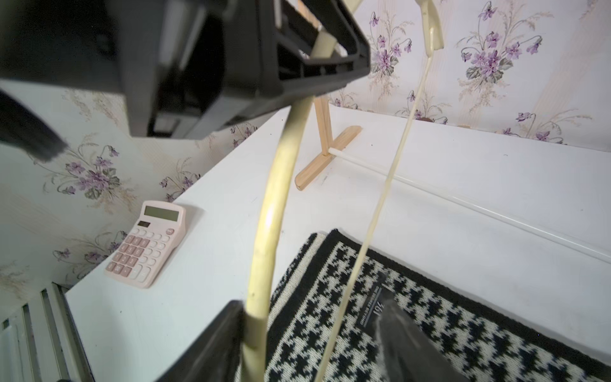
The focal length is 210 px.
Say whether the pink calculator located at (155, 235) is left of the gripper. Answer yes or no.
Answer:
Yes
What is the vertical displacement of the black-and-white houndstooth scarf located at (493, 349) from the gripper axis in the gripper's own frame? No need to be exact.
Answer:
Down 15 centimetres
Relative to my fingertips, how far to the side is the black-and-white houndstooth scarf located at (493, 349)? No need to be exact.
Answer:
Right 19 centimetres
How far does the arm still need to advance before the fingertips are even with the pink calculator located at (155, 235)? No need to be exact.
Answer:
27 centimetres
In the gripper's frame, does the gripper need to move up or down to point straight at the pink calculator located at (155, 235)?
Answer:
Down
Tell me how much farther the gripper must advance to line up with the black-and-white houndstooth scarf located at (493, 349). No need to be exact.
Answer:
7 centimetres
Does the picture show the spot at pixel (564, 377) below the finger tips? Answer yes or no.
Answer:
Yes
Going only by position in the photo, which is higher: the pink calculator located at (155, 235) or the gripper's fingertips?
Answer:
The pink calculator located at (155, 235)
